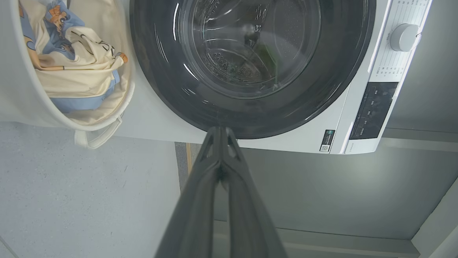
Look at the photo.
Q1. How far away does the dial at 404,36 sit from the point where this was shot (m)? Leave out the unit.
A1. 0.385

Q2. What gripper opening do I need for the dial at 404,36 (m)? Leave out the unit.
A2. 0.054

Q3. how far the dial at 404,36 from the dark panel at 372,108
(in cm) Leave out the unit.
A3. 17.0

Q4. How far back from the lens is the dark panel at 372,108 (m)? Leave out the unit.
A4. 0.466

